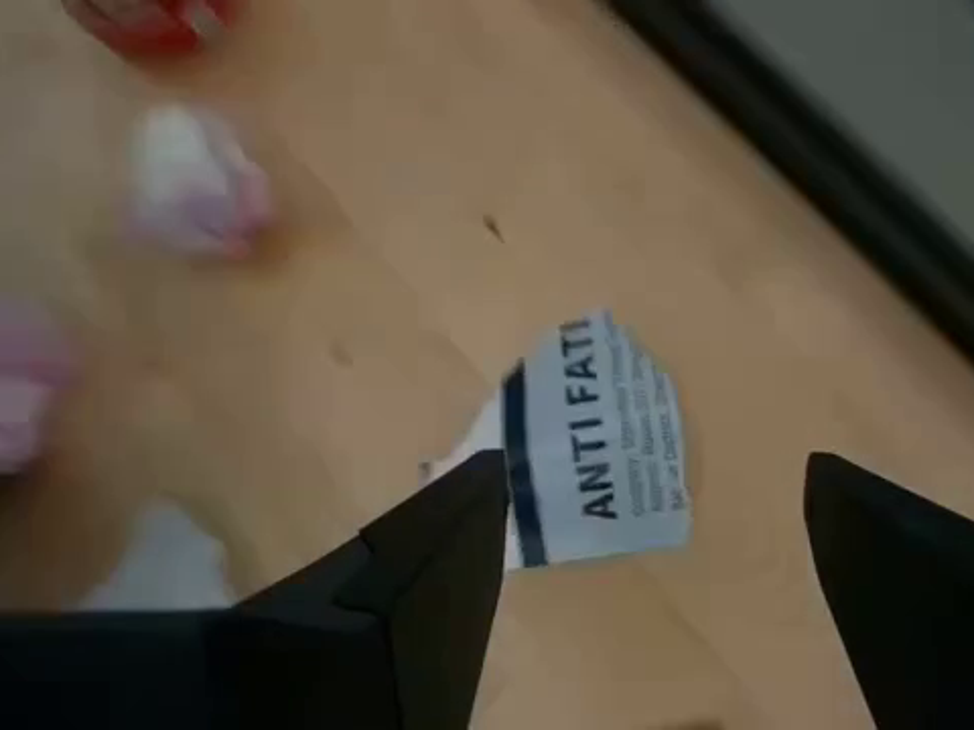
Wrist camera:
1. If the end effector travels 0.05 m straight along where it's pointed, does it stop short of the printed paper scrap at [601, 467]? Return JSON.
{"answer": true}
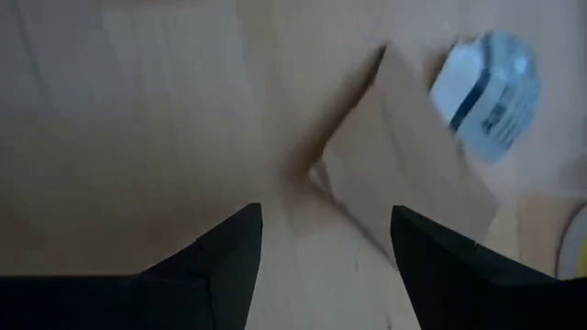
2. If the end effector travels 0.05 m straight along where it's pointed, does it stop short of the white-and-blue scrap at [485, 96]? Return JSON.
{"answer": true}
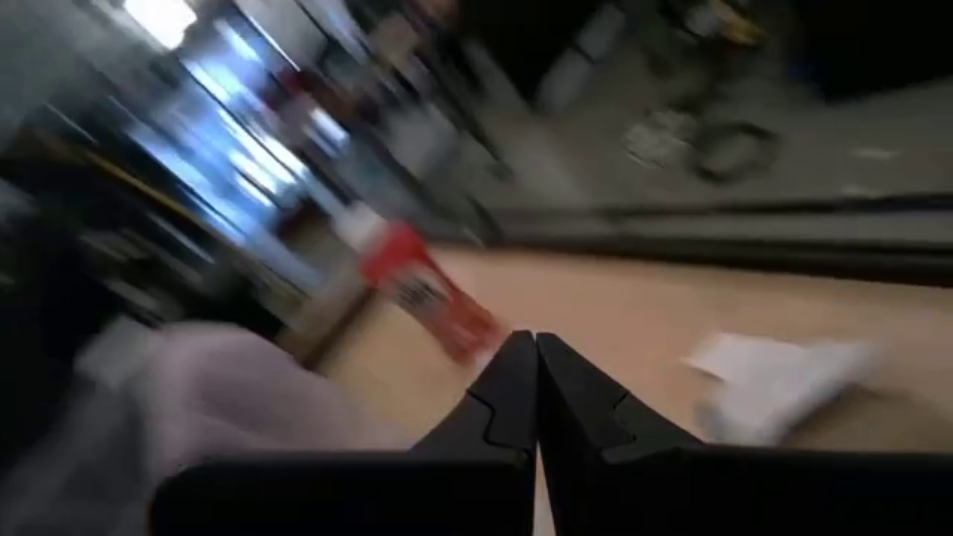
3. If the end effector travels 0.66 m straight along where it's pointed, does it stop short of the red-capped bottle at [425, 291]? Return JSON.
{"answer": false}
